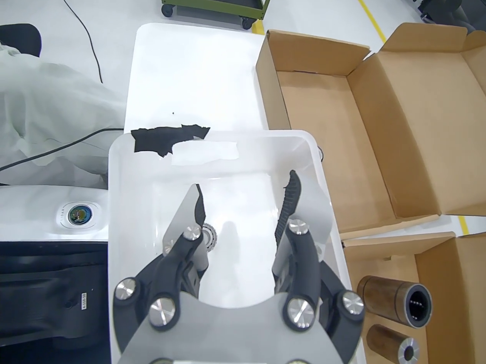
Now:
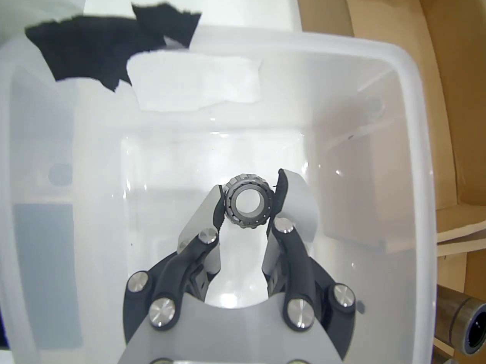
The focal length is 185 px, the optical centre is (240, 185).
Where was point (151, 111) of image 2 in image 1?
[175, 165]
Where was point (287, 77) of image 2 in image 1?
[252, 147]
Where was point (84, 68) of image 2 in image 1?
[152, 147]
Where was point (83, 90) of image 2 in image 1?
[145, 156]
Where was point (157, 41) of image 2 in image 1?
[190, 137]
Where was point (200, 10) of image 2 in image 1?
[202, 103]
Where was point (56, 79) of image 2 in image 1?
[135, 151]
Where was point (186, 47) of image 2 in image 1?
[203, 139]
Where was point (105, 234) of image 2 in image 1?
[137, 247]
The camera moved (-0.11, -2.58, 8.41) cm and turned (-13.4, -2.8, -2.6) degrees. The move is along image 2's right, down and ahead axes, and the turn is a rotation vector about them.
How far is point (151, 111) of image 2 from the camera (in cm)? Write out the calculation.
Match in image 1: (175, 165)
Lens distortion: small
Corrected for the turn = (175, 165) rotated by (13.4, 2.8, 2.6) degrees = (184, 117)
Disparity in x = 184 - 151 = 33 px
Pixels from centre = 184 - 240 = -56 px
Depth = (focal length × move right - pixels from centre × move ahead) / disparity = (185 × (-0.11) - (-56) × 8.41) / 33 = (-20.35 - (-470.96)) / 33 = 450.61 / 33 = 13.7 cm
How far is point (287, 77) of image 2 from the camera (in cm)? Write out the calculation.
Match in image 1: (252, 147)
Lens distortion: small
Corrected for the turn = (252, 147) rotated by (13.4, 2.8, 2.6) degrees = (265, 99)
Disparity in x = 265 - 287 = -22 px
Pixels from centre = 265 - 240 = 25 px
Depth = (focal length × move right - pixels from centre × move ahead) / disparity = (185 × (-0.11) - 25 × 8.41) / (-22) = (-20.35 - 210.25) / (-22) = -230.6 / (-22) = 10.5 cm
